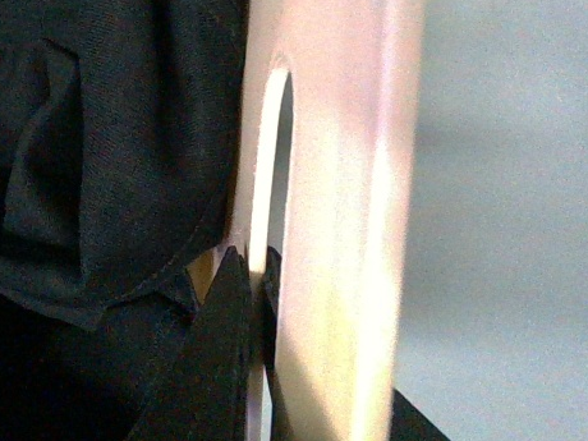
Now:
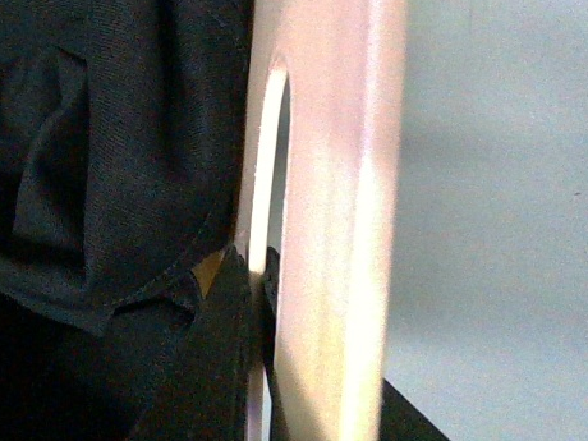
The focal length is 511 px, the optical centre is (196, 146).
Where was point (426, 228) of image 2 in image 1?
[437, 216]
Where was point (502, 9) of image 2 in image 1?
out of view
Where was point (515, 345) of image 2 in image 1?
[523, 338]
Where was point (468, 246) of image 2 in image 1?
[480, 235]
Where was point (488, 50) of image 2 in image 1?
[512, 30]
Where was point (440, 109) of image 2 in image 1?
[457, 91]
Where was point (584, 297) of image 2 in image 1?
out of view
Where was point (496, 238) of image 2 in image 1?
[509, 228]
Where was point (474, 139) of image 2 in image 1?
[492, 124]
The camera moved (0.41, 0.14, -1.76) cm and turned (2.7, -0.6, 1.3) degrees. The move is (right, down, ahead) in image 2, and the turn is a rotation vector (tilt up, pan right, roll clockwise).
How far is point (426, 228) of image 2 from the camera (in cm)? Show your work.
In image 1: (437, 216)
Lens distortion: small
Corrected for the turn = (437, 216) rotated by (-2.7, 0.6, -1.3) degrees = (447, 235)
Disparity in x = 447 - 426 = 21 px
Pixels from centre = 447 - 196 = 251 px
Depth = (focal length * move right - pixels from centre * move ahead) / disparity = (511 * 0.41 - 251 * (-1.76)) / 21 = (209.51 - (-441.76)) / 21 = 651.27 / 21 = 31.0 cm
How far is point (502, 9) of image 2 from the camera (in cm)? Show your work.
In image 1: out of view, so can't triangulate
Depth: about 30.2 cm
